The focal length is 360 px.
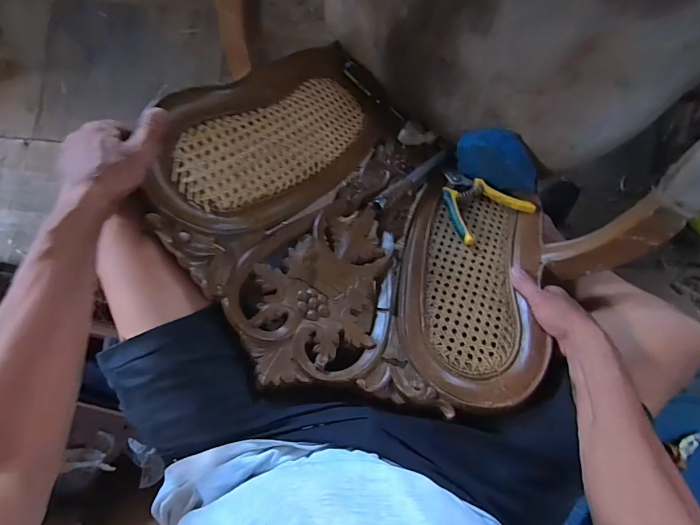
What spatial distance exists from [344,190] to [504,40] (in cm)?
32.0

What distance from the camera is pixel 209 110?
0.471m

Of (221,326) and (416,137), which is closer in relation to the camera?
(221,326)

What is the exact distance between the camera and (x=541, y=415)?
0.439m

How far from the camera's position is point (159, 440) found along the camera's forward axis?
1.325ft

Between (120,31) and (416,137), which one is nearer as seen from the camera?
(416,137)

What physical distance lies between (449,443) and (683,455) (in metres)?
0.581

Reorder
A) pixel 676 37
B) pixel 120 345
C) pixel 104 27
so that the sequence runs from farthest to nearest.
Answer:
pixel 104 27 → pixel 676 37 → pixel 120 345

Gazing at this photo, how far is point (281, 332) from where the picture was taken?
17.41 inches

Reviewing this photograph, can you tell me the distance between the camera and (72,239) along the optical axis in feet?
1.073

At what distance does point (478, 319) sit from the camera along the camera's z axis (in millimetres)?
495

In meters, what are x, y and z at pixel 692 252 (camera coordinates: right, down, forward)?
(0.912, -0.027, 0.956)

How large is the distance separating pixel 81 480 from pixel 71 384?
54.6 cm

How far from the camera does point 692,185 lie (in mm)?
387

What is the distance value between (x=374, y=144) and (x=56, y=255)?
1.615 ft

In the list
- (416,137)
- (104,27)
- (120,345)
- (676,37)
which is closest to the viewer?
(120,345)

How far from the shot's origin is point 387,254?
0.541m

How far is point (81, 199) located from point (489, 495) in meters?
0.515

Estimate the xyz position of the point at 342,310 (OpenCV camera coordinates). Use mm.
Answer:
(-9, 63, 477)

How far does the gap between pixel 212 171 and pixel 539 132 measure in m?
0.510

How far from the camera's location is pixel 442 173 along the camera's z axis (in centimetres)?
64.3

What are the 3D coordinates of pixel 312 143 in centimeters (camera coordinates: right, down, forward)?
(-5.9, -18.6, 56.3)

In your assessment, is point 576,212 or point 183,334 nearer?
point 183,334
